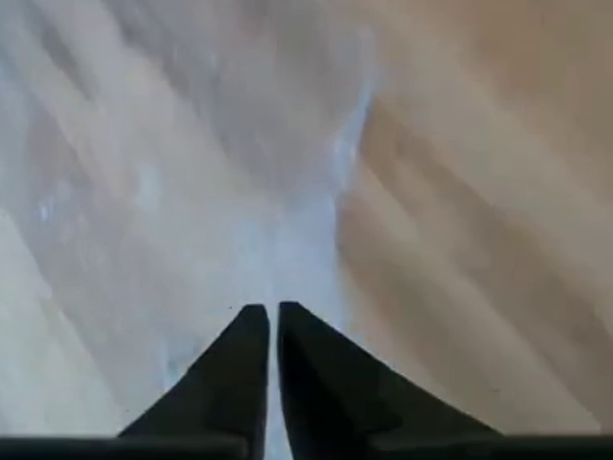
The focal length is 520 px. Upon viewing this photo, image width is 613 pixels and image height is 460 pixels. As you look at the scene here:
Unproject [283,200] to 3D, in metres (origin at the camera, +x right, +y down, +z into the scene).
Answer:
(-0.009, -0.011, 0.194)

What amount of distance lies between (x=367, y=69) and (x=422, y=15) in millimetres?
26

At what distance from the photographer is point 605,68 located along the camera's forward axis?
17.9 centimetres

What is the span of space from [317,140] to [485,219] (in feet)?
0.205

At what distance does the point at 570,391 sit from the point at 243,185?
0.126 metres

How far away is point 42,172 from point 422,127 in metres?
0.156

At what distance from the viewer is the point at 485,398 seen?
0.176 metres

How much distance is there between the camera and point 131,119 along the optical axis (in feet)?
0.686

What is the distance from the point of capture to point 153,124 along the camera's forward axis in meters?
0.207

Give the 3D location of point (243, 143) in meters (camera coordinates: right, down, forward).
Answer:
(-0.024, -0.033, 0.199)

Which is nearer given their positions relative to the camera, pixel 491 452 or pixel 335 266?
pixel 491 452

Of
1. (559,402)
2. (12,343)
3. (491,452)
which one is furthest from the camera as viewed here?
(12,343)

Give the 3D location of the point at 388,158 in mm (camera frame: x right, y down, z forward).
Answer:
(28, -25, 189)

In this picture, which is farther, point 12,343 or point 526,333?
point 12,343

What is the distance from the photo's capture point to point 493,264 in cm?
18.0

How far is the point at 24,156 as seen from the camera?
218mm

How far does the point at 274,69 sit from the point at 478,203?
88mm

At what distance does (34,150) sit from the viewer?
21.7cm

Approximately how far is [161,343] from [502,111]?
14.7 cm

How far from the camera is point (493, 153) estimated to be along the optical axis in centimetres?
18.2

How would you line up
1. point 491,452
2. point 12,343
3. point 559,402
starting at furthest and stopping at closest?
point 12,343 > point 559,402 > point 491,452

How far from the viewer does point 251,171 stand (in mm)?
198
